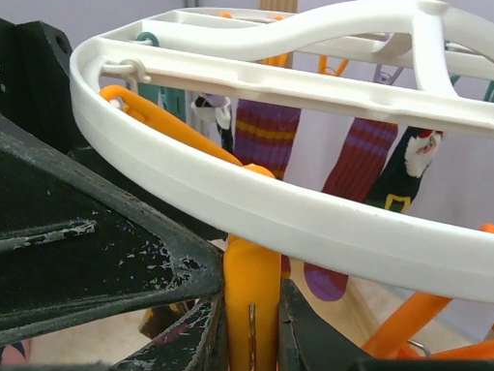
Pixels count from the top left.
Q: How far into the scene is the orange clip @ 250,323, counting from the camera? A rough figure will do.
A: 11 cm
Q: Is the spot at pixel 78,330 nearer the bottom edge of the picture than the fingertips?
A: yes
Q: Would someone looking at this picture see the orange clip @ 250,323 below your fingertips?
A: yes
